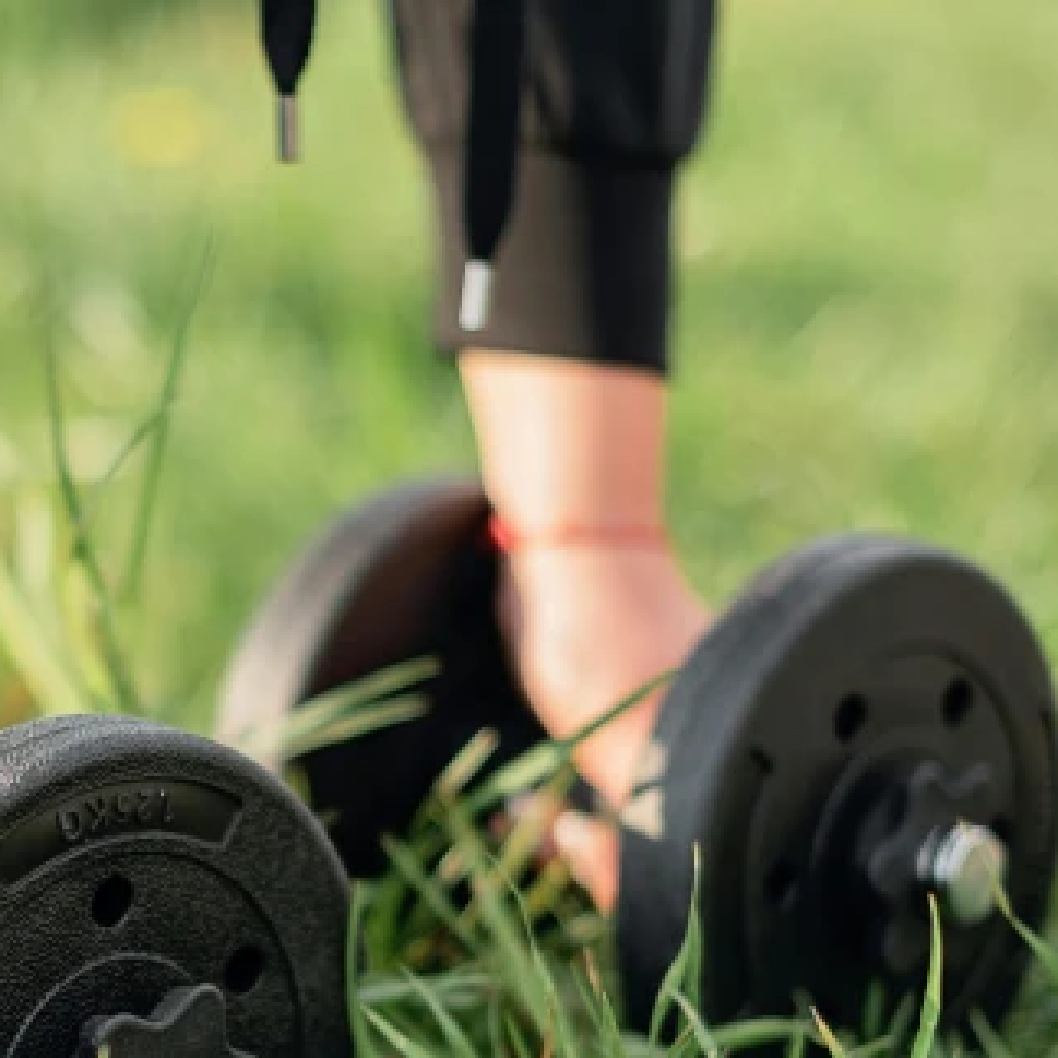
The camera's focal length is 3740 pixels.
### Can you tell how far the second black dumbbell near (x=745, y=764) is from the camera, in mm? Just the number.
1082

